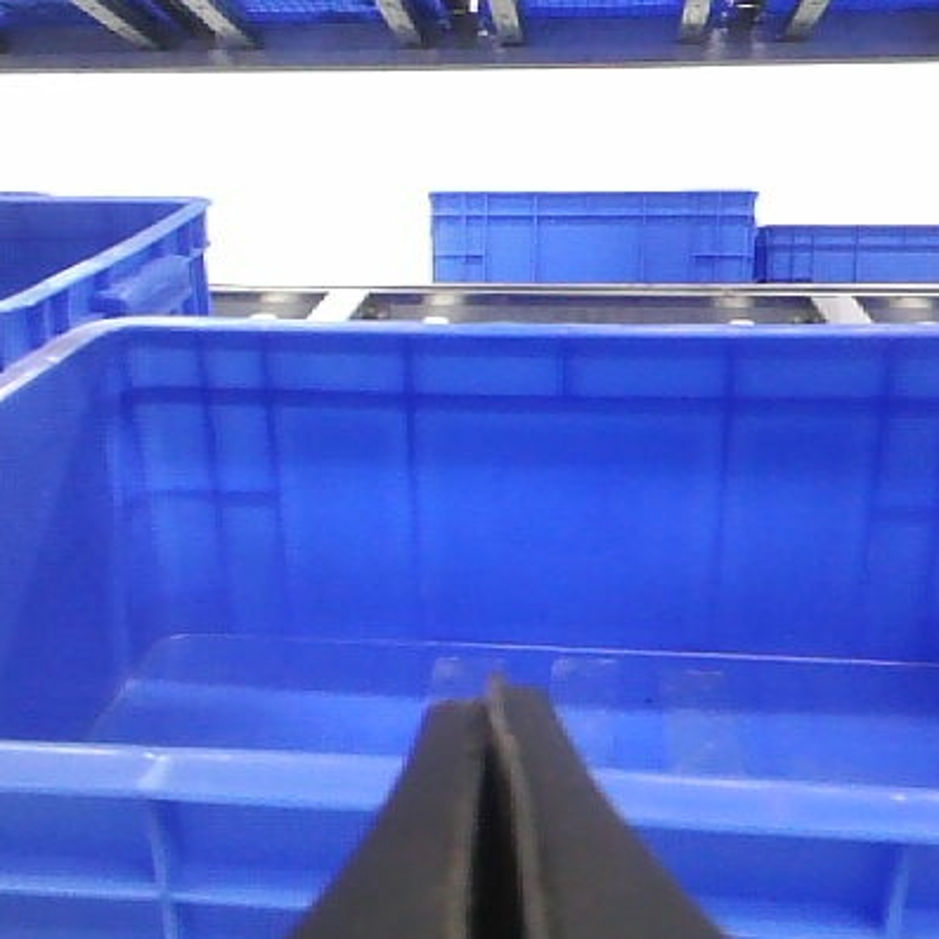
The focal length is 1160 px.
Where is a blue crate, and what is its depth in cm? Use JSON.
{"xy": [696, 235], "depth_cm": 152.0}
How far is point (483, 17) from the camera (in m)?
2.086
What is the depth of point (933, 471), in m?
0.502
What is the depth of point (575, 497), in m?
0.521
